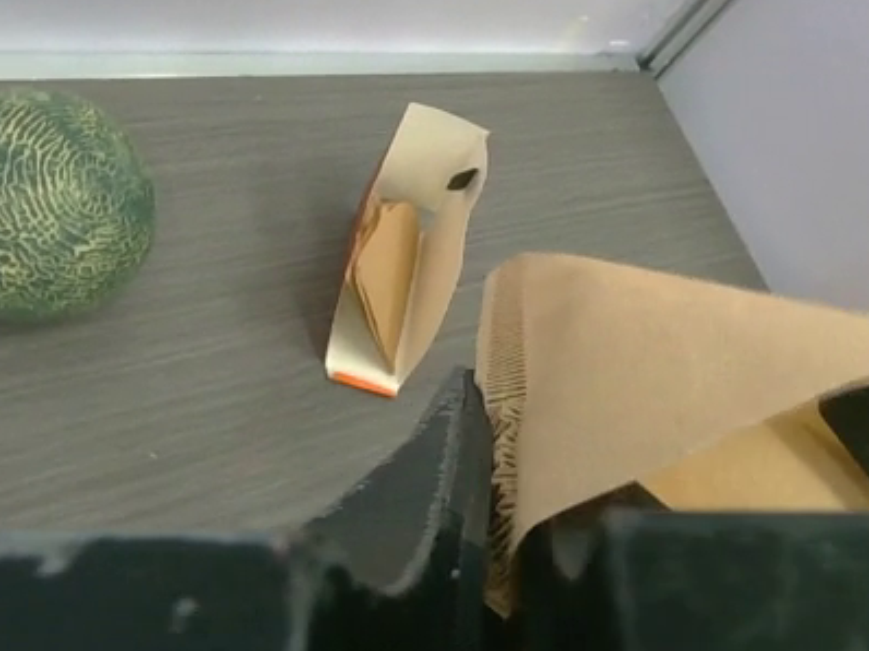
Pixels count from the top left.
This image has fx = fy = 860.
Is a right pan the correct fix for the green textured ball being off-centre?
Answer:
no
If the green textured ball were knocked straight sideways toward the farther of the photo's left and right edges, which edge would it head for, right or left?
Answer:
right
